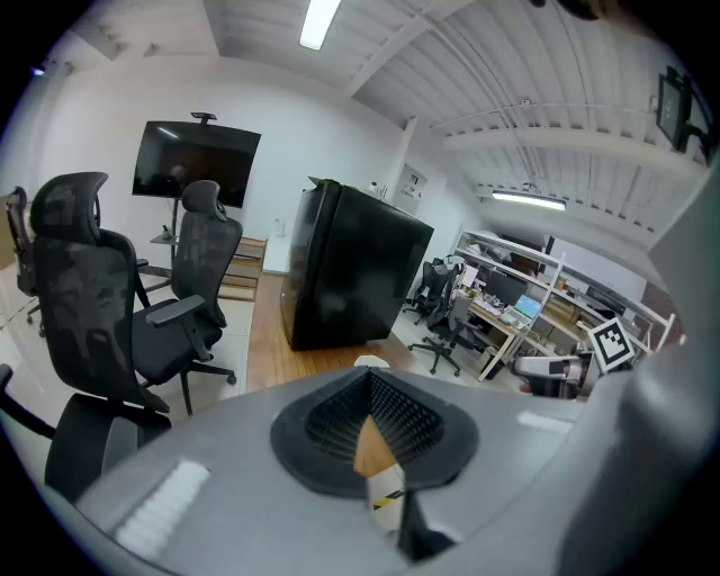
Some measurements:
Operator: The surface at (206, 324) nearer to the lens than the surface at (433, 215)? True or false?
Robot: true
Operator: Out of the surface at (444, 354) and the surface at (519, 251), which one is the farther away?
Robot: In this photo, of the surface at (444, 354) and the surface at (519, 251), the more distant one is the surface at (519, 251).
Operator: Which is closer to where the photo was taken from, the surface at (387, 232) or the surface at (441, 214)?
Robot: The surface at (387, 232) and the surface at (441, 214) differ in depth, and the closer of them is the surface at (387, 232).
Operator: Estimate depth: the surface at (269, 384).
Robot: The depth of the surface at (269, 384) is 0.35 m.
Operator: Straight-line distance, the surface at (433, 215) to the surface at (444, 354)?
Robot: The real-world distance between the surface at (433, 215) and the surface at (444, 354) is approximately 2.12 m.
Operator: What's the spatial distance between the surface at (441, 214) and the surface at (269, 384)?
Robot: The direct distance between the surface at (441, 214) and the surface at (269, 384) works out to 3.21 m.
